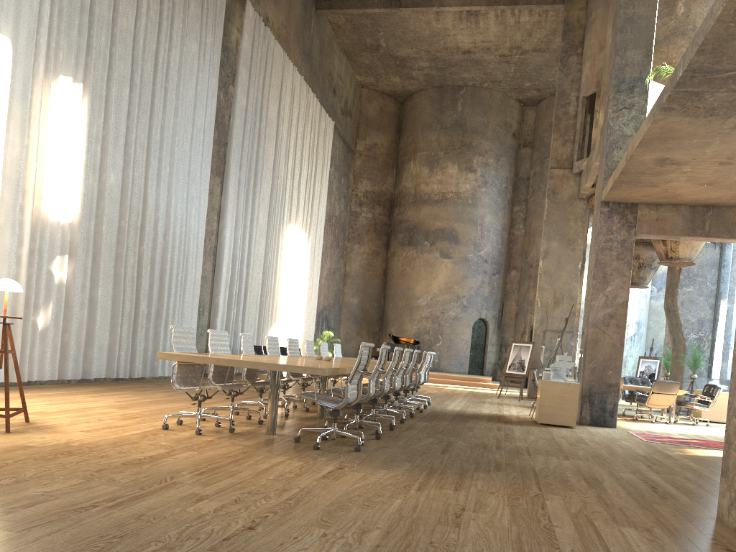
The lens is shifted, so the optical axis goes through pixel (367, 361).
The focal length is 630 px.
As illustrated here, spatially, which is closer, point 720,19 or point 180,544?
point 180,544

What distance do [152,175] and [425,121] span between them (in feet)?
53.9

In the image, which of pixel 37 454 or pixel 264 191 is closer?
pixel 37 454

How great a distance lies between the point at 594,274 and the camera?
10866 mm

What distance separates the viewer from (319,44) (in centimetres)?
2009

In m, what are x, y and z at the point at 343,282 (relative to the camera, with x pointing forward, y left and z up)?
(25.72, 1.01, 3.20)

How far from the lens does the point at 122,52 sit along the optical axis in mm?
10182

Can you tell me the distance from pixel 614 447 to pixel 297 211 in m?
13.4

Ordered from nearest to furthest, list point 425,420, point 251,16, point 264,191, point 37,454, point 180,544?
point 180,544 → point 37,454 → point 425,420 → point 251,16 → point 264,191

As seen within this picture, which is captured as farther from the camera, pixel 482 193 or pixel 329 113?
pixel 482 193

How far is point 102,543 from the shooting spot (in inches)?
109

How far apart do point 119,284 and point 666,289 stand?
14443 mm

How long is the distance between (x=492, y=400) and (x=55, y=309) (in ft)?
32.5

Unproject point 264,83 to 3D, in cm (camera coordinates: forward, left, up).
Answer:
(1577, 257, 695)

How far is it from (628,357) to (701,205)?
14.3m

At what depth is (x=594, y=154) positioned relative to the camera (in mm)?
14787

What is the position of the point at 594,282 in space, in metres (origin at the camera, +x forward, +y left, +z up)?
(10.86, -3.89, 1.35)

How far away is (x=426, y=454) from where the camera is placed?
608cm

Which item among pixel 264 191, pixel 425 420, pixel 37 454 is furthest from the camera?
pixel 264 191

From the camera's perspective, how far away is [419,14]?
1980cm

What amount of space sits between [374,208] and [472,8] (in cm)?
913

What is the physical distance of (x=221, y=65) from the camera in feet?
45.3

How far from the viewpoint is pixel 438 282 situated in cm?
2481
